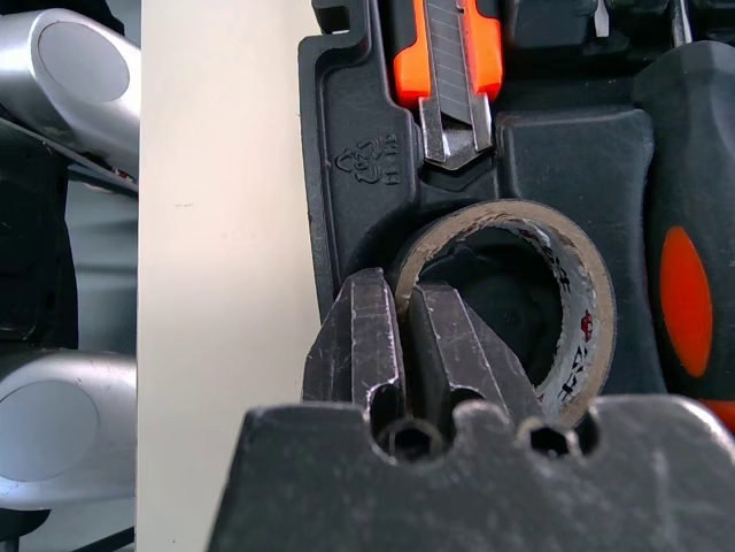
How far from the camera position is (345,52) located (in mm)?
112

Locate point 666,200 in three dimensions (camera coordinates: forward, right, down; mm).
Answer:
(106, 72, -17)

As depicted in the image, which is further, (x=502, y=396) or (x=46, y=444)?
(x=46, y=444)

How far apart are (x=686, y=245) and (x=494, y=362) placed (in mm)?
67

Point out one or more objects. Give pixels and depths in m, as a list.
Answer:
- dark tape roll (574, 299): 0.105 m

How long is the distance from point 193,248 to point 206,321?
0.074ft

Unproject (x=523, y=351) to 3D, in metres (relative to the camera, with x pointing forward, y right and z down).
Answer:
(0.112, 0.040, 0.019)

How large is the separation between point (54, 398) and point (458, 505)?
0.295m

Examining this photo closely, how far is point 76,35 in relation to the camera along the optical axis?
0.989 feet

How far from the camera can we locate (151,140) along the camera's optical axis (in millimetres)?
143

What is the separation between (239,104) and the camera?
14.4cm

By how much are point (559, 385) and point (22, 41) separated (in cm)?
36.0

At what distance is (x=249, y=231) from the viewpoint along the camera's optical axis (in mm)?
139

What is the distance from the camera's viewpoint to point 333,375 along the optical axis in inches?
2.59

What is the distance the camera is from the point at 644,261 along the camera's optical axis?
0.362ft

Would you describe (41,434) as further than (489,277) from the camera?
Yes

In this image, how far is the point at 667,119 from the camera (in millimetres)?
107

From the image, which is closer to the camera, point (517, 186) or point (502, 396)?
point (502, 396)
